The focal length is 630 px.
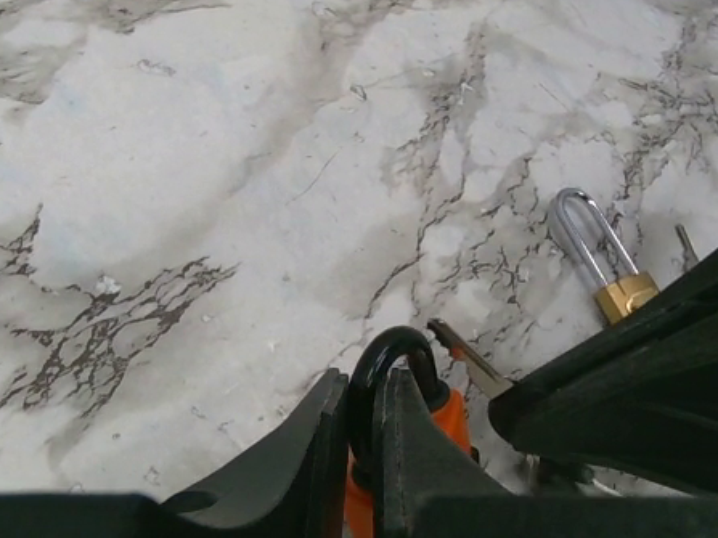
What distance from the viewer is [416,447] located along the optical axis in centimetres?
9.3

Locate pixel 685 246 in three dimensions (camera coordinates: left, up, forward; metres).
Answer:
(-0.157, 0.011, 0.295)

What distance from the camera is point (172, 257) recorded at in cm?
19.7

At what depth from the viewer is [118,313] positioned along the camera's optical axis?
182mm

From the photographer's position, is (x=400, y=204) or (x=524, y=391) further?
(x=400, y=204)

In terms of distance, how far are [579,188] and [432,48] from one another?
93mm

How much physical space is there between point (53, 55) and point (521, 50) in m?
0.215

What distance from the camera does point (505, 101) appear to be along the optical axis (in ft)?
0.972

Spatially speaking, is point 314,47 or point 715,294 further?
point 314,47

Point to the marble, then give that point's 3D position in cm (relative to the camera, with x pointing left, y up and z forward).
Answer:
(196, 153), at (5.5, 3.9, 21.9)

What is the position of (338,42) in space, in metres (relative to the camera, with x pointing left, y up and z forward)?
(0.008, 0.096, 0.273)

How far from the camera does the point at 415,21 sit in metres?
0.301

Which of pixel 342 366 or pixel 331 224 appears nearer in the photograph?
pixel 342 366

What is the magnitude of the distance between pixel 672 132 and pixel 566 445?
0.242 metres

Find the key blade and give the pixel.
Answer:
(466, 358)

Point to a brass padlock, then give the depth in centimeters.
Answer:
(606,269), 26.7 centimeters

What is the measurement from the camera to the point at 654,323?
0.502 feet

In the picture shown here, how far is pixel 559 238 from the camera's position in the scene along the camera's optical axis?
0.871 feet

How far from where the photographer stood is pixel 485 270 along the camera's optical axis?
241 mm

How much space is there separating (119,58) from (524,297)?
17.0 cm
